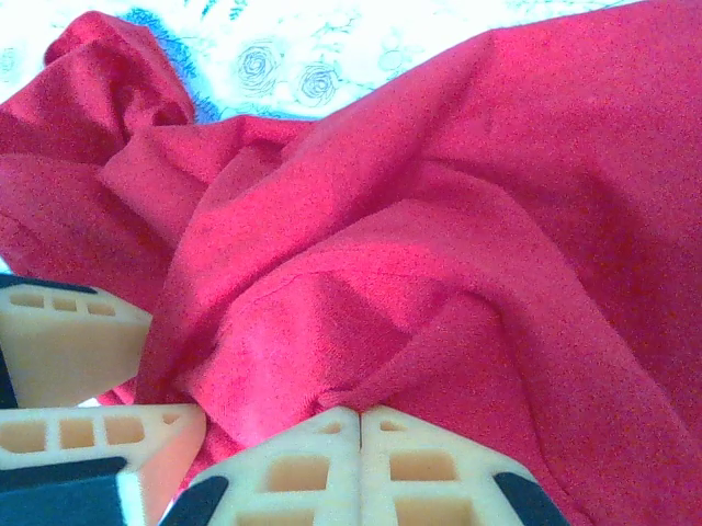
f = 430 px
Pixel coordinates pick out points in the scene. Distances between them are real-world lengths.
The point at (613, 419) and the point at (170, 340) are 0.149m apart.
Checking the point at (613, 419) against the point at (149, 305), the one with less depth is the point at (613, 419).
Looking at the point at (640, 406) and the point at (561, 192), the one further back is the point at (561, 192).
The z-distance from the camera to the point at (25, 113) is 0.234m.
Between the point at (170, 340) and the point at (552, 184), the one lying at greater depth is the point at (552, 184).
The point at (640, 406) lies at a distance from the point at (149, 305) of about 0.199m.
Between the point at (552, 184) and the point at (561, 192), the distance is 0.005m.
